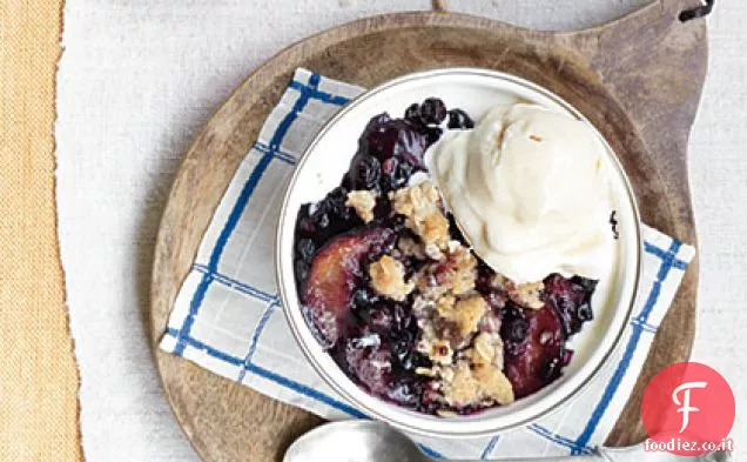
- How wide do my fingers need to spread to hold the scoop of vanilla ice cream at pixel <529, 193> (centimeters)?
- Looks like 7.1cm.
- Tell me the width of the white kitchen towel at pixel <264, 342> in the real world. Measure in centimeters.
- Around 12.4cm, I'd say.
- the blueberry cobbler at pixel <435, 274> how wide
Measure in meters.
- Something like 0.102m.
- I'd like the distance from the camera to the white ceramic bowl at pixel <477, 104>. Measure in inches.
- Somewhere near 21.3in.
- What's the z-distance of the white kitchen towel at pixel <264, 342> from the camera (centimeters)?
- Estimated at 58.1cm.
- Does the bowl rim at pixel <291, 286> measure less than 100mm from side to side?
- No
